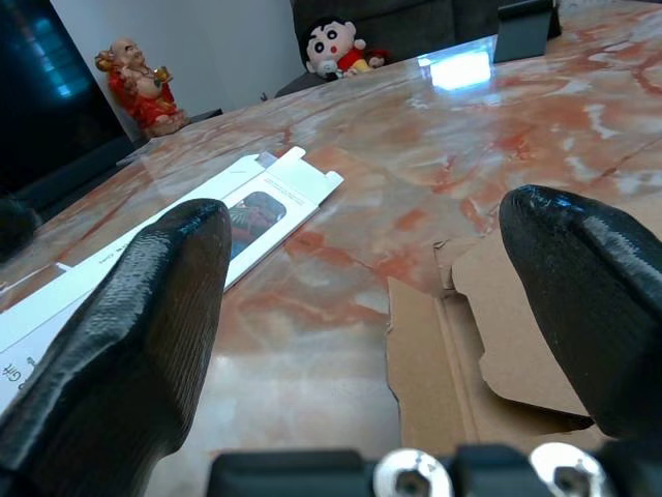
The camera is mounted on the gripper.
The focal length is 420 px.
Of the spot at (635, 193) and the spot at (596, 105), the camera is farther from the spot at (596, 105).
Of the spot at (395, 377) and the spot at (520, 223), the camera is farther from the spot at (395, 377).
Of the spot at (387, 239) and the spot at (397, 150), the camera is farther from the spot at (397, 150).
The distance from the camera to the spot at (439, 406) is 14.6 cm.
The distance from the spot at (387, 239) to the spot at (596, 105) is 23.5 cm.
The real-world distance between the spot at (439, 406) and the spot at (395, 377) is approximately 1.8 cm.
